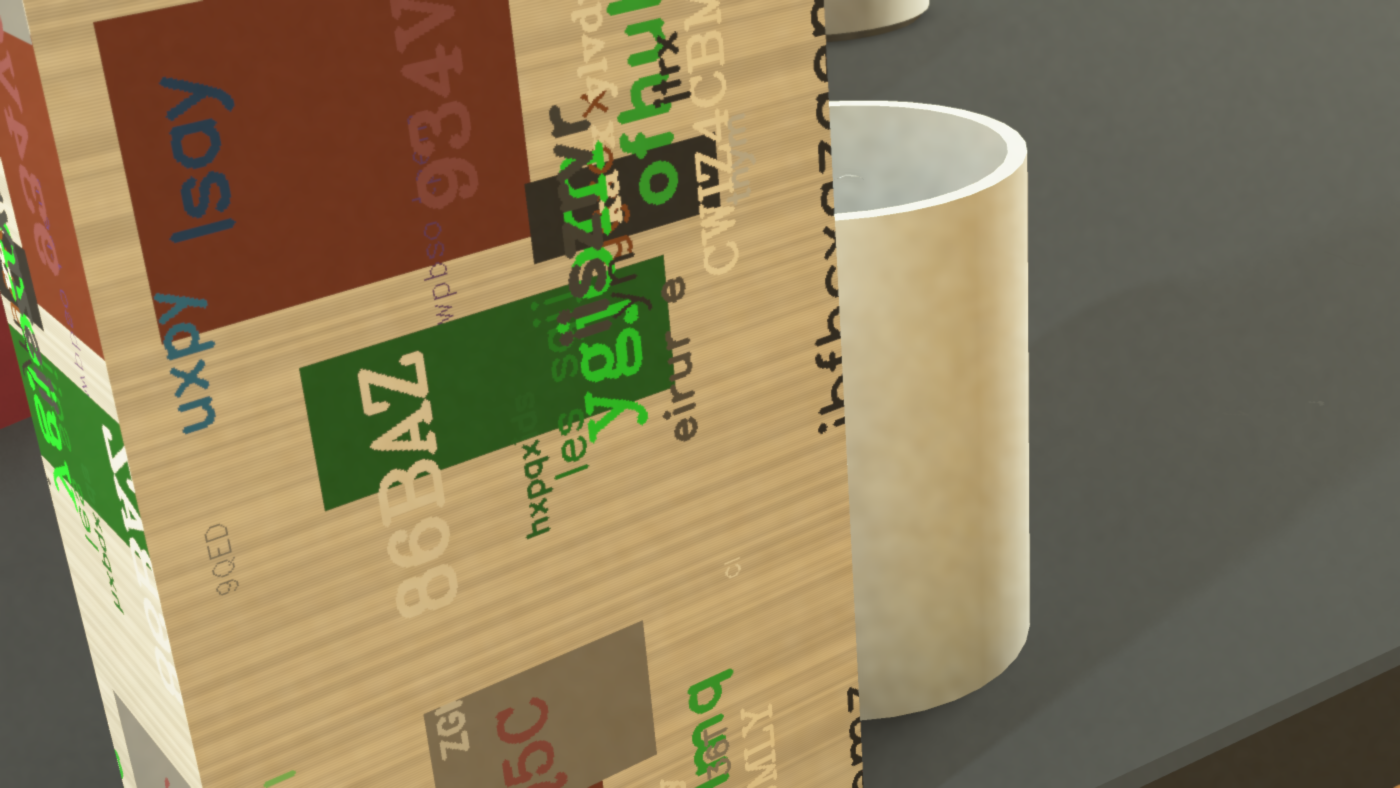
depth of the point at (1355,93): 61.6 centimetres
closer to camera (the point at (678,575) vs the point at (79,149)): The point at (79,149)
est. distance the point at (328,219) to the point at (1355,93): 49.9 centimetres
